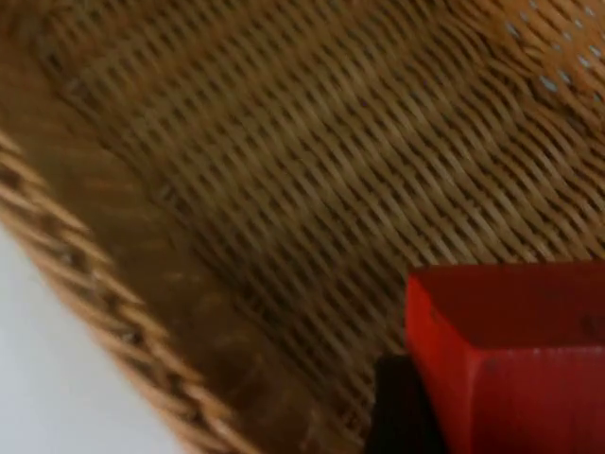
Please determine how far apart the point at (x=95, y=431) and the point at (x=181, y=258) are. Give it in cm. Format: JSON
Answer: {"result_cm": 6}
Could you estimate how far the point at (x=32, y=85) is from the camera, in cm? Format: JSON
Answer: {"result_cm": 19}
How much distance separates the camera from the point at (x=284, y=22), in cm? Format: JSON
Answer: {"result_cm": 22}
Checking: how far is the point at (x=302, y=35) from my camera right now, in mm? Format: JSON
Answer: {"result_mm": 215}
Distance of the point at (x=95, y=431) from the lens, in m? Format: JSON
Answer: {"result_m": 0.19}
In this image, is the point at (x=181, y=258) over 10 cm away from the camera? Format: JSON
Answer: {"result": true}
